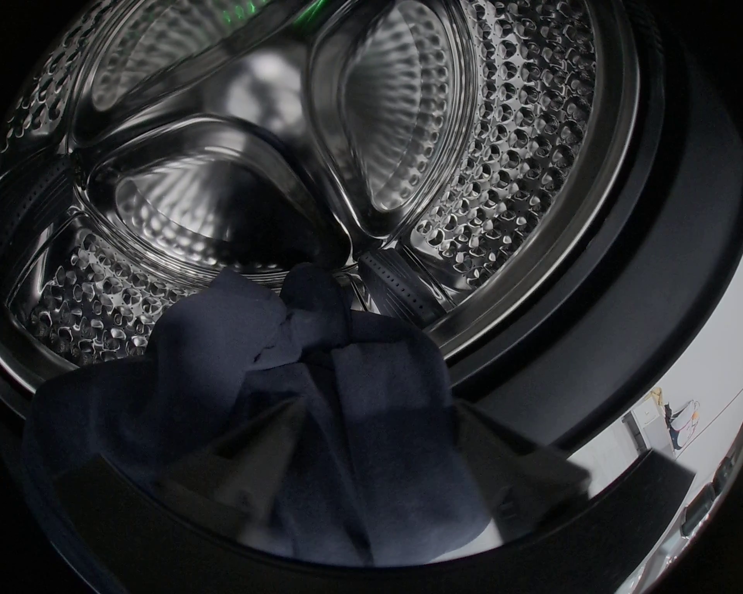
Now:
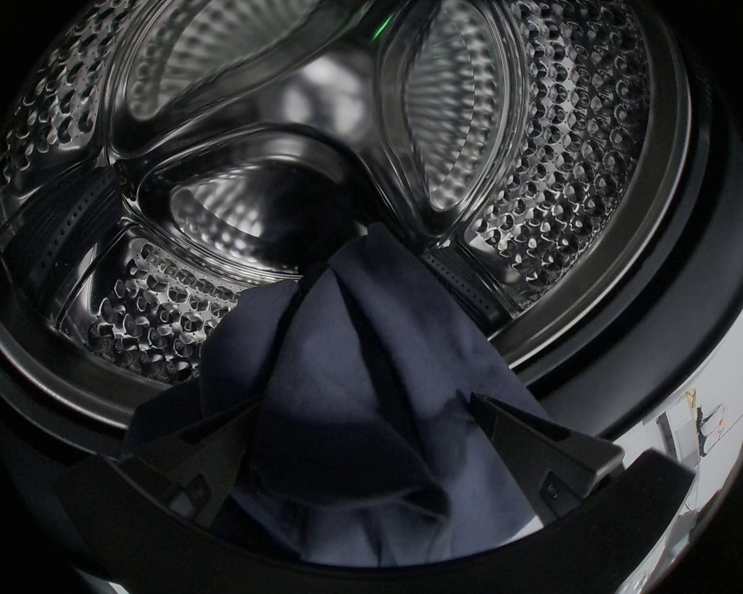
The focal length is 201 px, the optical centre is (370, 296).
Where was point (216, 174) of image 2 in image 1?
[160, 166]
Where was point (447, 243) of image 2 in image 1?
[391, 245]
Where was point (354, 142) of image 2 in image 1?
[293, 139]
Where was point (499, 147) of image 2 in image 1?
[445, 146]
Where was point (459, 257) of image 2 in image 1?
[402, 259]
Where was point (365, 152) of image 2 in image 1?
[304, 149]
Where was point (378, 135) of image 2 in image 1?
[311, 131]
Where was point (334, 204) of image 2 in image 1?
[273, 201]
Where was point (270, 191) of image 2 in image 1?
[213, 186]
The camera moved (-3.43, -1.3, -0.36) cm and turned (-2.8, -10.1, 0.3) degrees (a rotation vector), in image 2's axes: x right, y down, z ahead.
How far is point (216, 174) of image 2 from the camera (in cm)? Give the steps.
Same point in image 1: (160, 166)
Lens distortion: too large to triangulate
Estimated depth ≈ 16.0 cm
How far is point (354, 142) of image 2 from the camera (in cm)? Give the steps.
Same point in image 1: (293, 139)
Lens distortion: too large to triangulate
Estimated depth ≈ 17.0 cm
